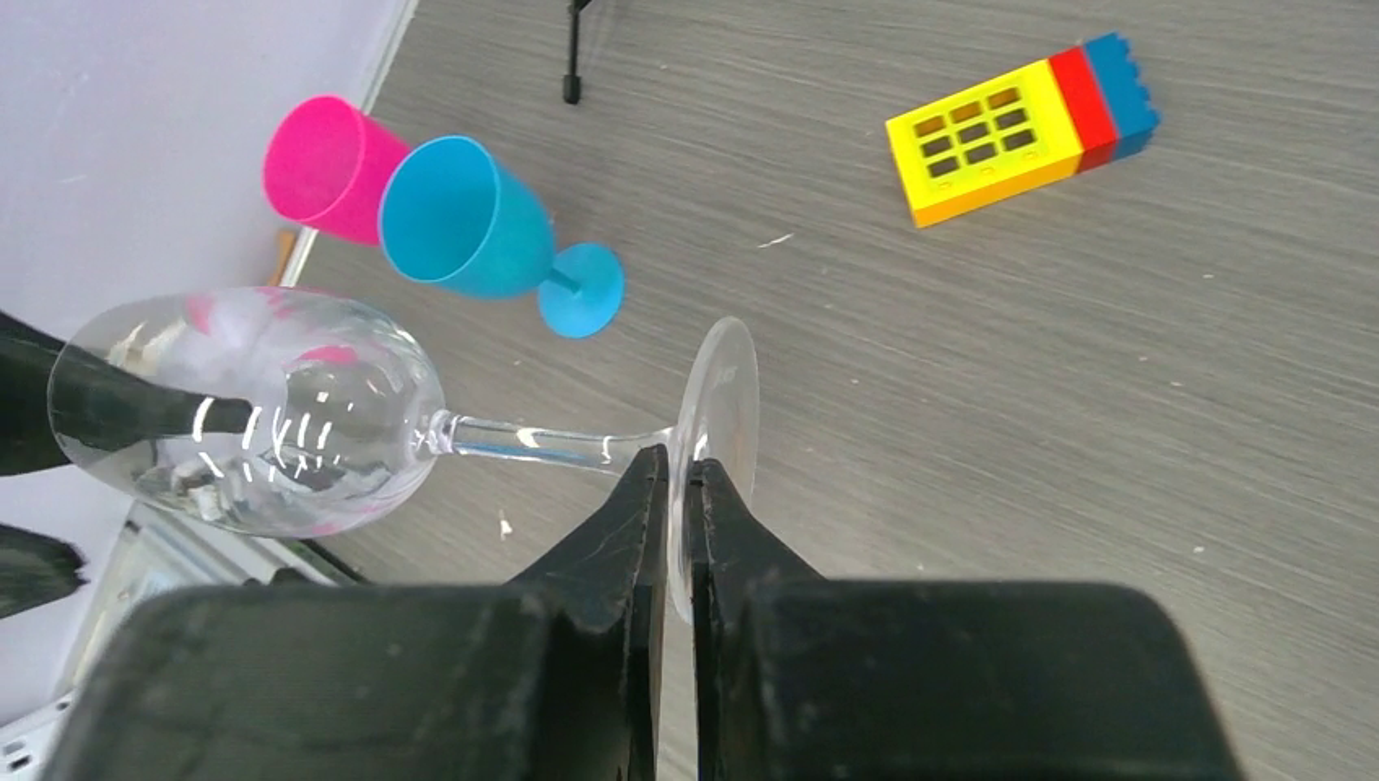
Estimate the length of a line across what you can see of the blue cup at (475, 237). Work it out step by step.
Physical size ≈ 17.9 cm
Endpoints: (395, 172), (592, 333)
Size in the image = √((592 - 395)² + (333 - 172)²) = 254 px
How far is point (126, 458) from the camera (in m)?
0.183
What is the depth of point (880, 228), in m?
0.465
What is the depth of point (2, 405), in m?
0.192
